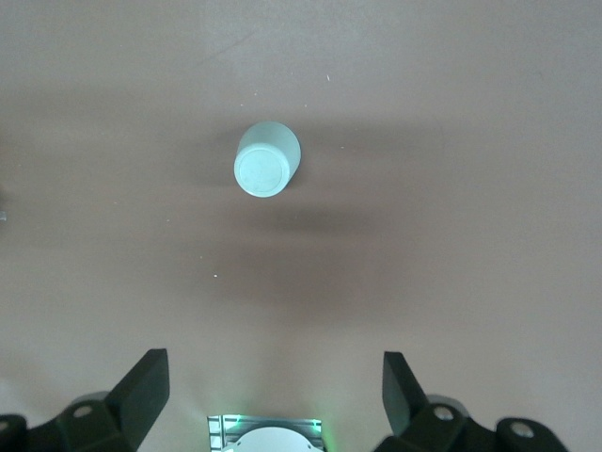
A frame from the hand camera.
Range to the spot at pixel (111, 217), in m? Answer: It's roughly 0.479 m from the lens.
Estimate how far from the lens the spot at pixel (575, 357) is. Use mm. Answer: 564 mm.
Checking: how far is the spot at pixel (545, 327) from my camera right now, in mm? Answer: Close to 541 mm.
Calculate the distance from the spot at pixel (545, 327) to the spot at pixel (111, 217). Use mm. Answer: Estimated: 641 mm.
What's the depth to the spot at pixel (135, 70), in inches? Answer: Roughly 15.9 in.
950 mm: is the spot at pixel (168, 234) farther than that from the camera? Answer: no
